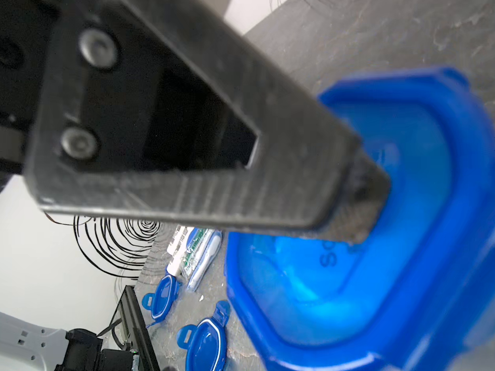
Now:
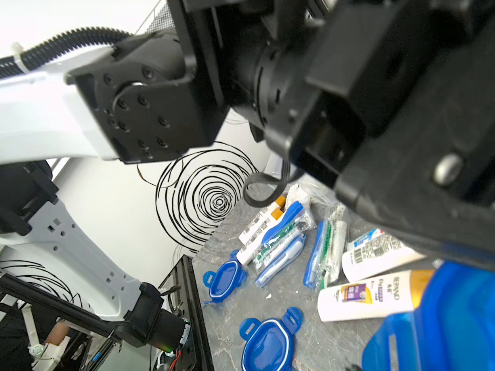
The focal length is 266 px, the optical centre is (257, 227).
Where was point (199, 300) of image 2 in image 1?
[145, 326]
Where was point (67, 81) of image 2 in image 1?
out of view
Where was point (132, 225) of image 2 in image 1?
[58, 274]
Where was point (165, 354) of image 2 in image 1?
out of view
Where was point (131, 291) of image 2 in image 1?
[56, 344]
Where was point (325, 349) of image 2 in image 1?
hidden
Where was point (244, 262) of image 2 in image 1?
[175, 273]
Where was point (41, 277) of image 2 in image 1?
out of view
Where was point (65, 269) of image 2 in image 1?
out of view
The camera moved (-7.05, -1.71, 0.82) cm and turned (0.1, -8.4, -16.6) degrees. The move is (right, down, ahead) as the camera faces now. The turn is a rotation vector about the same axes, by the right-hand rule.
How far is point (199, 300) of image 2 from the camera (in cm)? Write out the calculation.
Same point in image 1: (145, 326)
Lens distortion: small, but non-square pixels can throw off triangulation
Depth ≈ 58.2 cm
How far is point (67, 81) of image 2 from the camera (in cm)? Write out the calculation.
Same point in image 1: out of view, so can't triangulate
Depth ≈ 15.5 cm
